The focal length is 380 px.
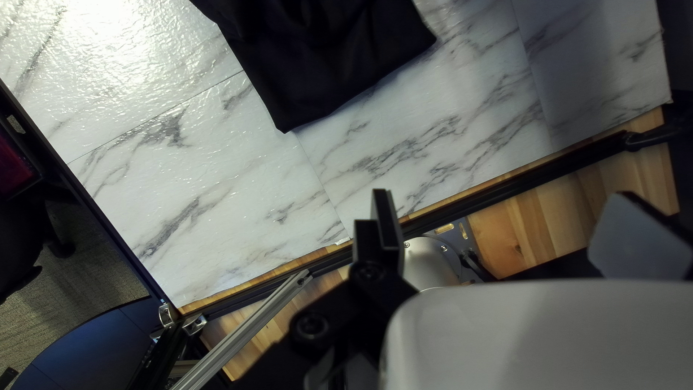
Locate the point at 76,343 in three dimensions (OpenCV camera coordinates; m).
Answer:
(-0.607, 0.343, 0.893)

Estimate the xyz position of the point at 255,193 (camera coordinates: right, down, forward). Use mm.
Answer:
(-114, -6, 542)

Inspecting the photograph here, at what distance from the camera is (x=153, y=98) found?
0.496 m

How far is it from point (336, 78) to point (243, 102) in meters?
0.130

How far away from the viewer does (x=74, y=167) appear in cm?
53.0

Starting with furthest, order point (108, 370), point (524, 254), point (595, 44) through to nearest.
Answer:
point (108, 370) → point (524, 254) → point (595, 44)

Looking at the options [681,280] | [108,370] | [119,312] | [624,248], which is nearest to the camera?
[681,280]

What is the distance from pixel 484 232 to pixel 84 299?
1.787m

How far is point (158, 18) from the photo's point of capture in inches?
18.17

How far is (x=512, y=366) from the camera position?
0.208ft

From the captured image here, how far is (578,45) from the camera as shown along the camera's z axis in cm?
46.9

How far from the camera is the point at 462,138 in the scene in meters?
0.512

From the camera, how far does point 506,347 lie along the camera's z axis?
67 mm

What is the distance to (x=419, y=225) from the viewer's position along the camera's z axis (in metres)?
0.555

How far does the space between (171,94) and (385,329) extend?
49.3 centimetres

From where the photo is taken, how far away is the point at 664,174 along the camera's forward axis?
536 millimetres

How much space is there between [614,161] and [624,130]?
0.147 ft

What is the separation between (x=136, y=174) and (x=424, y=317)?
54.9cm

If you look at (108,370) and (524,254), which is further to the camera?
(108,370)

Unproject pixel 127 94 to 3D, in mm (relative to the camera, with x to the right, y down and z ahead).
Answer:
(-270, -133, 494)

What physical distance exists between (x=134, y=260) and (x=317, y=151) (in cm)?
33.6

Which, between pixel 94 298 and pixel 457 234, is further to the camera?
pixel 94 298

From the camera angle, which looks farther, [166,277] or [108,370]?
[108,370]
